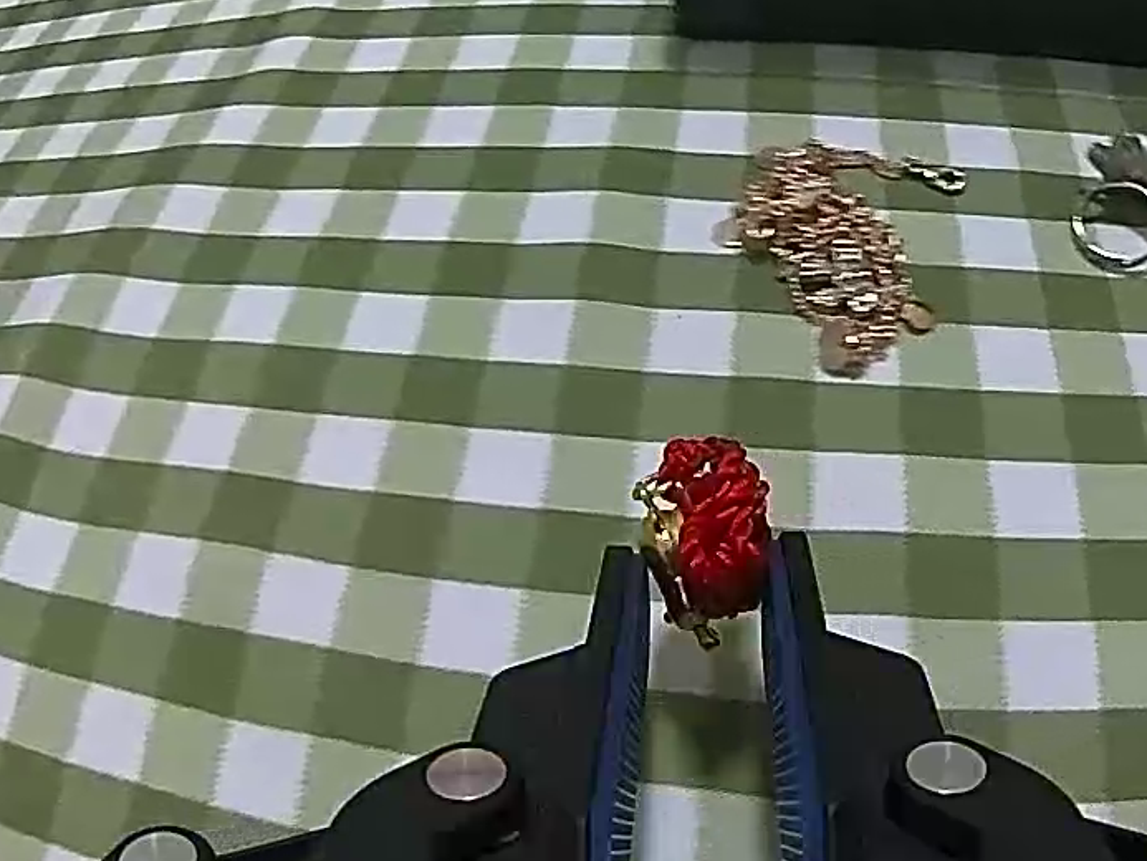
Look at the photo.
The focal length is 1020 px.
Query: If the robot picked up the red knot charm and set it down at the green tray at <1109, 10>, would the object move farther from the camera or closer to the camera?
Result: farther
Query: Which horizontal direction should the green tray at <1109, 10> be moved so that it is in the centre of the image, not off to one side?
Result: left
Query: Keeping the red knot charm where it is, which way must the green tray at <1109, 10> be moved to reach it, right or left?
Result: left
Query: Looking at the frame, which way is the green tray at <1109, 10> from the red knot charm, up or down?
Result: up
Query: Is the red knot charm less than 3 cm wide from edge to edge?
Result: yes
